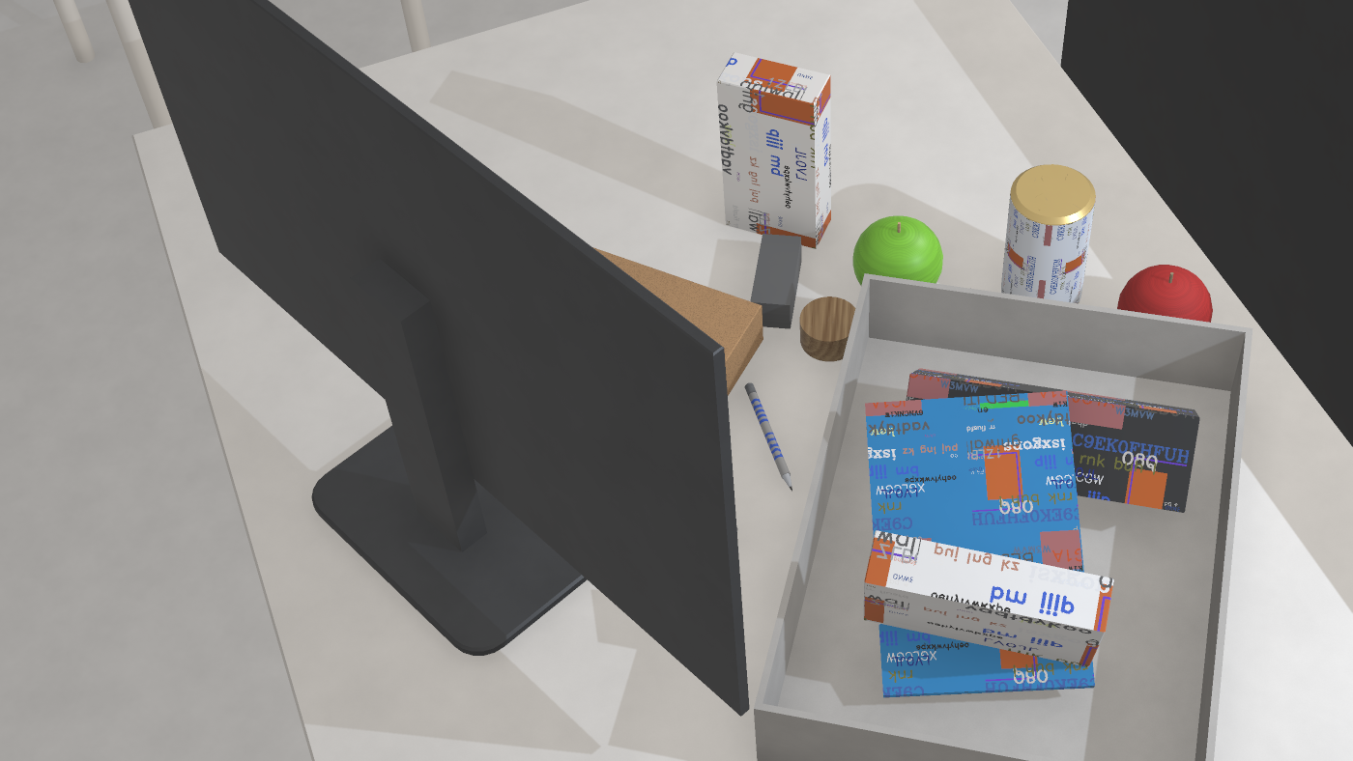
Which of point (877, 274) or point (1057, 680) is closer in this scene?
point (1057, 680)

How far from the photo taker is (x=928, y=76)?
70.80 inches

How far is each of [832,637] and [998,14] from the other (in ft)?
2.31

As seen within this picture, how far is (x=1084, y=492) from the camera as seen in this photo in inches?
56.16

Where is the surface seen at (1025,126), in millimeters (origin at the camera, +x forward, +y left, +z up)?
(1749, -313, 227)

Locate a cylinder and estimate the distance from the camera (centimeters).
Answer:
[826, 327], 158.3 centimeters

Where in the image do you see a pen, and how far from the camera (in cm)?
(768, 434), 154.2 cm

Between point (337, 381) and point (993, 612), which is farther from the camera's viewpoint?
point (337, 381)

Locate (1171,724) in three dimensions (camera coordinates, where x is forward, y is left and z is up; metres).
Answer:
(1.365, -0.346, -0.241)

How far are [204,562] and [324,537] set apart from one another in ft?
2.85

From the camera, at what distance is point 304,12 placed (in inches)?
116.33

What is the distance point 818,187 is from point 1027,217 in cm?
18.9

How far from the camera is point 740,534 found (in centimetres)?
149.2

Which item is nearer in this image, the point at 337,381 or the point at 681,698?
the point at 681,698

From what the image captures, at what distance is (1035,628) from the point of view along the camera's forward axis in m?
1.30

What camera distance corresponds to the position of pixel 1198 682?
138.4 centimetres

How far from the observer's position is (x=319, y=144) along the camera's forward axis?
50.26 inches

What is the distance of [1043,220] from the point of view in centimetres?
151.4

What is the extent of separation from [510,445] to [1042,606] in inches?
14.68
